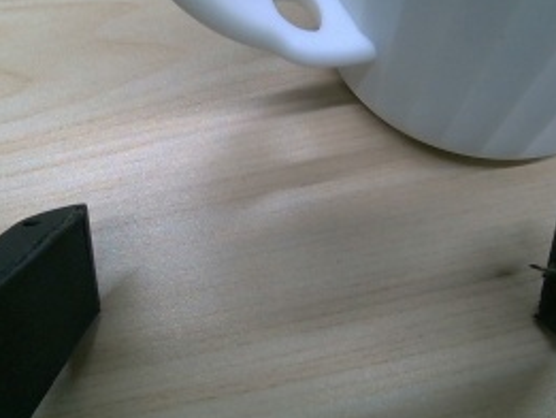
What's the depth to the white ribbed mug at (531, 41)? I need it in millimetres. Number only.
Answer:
74
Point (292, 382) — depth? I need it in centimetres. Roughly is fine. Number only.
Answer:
9
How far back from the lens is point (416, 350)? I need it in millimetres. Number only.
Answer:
95
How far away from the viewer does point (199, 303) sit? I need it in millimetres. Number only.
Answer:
99
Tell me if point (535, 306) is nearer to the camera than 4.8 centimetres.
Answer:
no
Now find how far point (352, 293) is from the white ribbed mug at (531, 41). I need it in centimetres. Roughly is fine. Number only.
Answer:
6
